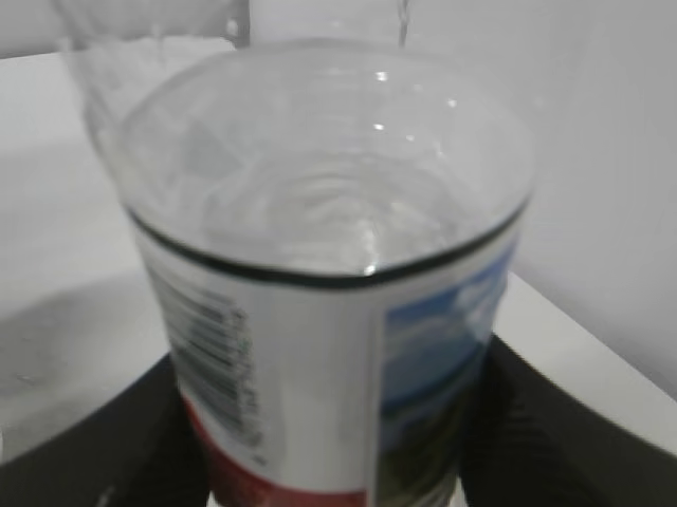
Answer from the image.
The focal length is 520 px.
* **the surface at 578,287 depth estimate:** 31.4 centimetres
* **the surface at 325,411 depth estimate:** 6.5 centimetres
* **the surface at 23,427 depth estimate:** 24.7 centimetres
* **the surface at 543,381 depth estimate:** 8.9 centimetres
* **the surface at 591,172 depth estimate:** 28.2 centimetres
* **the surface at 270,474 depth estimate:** 7.0 centimetres
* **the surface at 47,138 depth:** 48.8 centimetres
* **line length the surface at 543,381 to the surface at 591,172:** 22.6 centimetres
